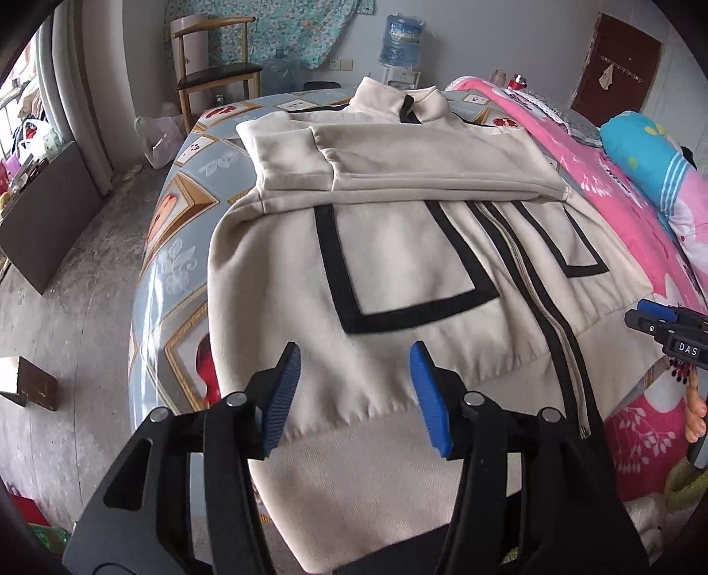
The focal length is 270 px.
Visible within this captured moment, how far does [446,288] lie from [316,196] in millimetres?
134

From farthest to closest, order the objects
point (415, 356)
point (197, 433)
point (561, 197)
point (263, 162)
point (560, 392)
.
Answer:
1. point (561, 197)
2. point (263, 162)
3. point (560, 392)
4. point (415, 356)
5. point (197, 433)

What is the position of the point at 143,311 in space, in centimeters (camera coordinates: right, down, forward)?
(-17.5, 2.5, 17.1)

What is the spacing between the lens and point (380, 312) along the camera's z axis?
17.8cm

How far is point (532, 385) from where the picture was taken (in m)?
0.151

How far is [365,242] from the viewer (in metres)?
0.215

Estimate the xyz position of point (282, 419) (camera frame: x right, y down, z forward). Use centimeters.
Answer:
(-2.6, 4.8, 8.4)

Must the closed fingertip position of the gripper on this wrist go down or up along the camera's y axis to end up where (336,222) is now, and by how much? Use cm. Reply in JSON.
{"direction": "up", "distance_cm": 8.4}

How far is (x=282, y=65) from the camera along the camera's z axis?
126.1 centimetres

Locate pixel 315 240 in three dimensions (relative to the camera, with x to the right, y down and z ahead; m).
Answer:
(-0.032, -0.032, 0.211)

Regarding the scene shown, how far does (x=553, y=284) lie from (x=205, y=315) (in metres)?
0.298

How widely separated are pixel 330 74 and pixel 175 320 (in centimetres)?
202.9

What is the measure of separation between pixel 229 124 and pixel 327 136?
0.200 meters

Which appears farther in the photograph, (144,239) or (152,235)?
(144,239)

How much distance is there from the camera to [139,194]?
932 millimetres

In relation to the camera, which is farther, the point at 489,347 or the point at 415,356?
the point at 489,347

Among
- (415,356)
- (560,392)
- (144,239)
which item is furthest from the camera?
(144,239)

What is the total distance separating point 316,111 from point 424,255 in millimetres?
328

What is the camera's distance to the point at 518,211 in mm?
277

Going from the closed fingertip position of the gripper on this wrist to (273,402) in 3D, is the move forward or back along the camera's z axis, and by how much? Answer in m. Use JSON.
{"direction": "back", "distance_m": 0.052}

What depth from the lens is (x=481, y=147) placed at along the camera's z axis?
352 millimetres

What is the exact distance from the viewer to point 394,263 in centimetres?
20.3

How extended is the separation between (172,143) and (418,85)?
1.777m

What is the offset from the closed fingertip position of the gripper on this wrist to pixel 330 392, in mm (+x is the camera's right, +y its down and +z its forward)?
(-14, 26, 8)

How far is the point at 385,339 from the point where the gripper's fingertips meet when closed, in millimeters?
40

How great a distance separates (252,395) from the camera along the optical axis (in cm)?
7.9
